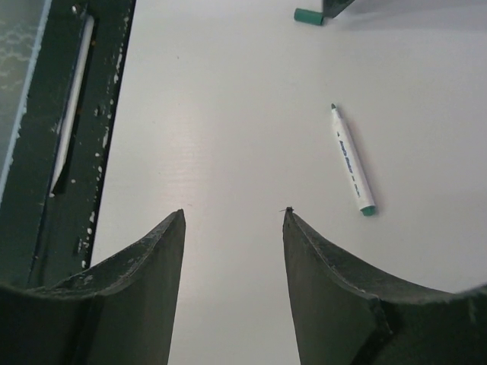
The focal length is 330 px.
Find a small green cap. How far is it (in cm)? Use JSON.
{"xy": [309, 17], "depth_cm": 34.6}
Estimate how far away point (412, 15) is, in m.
0.329
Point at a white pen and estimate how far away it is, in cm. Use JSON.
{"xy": [340, 128], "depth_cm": 30.8}
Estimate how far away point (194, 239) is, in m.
0.315
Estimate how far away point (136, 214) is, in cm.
33.4
